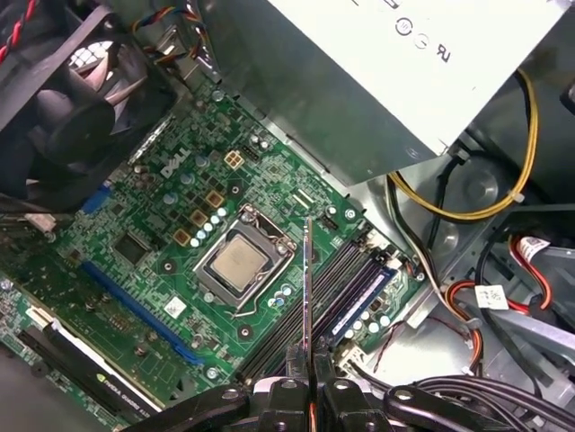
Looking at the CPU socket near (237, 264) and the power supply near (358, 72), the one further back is the CPU socket.
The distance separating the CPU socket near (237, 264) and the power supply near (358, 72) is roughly 170mm.
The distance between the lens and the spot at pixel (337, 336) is 243mm.
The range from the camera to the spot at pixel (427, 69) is 127mm.
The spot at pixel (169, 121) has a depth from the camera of 263mm.
